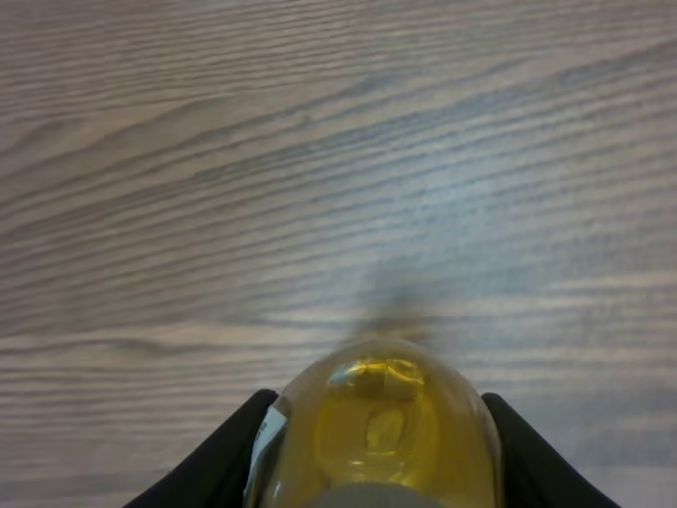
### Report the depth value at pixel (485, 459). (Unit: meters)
0.074 m

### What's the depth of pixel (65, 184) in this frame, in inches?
10.4 in

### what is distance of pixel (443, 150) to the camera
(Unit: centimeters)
23.3 cm

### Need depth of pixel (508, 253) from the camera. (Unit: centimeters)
22.2 cm

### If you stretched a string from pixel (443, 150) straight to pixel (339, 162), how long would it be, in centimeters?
5.5 cm

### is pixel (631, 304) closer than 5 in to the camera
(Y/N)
N

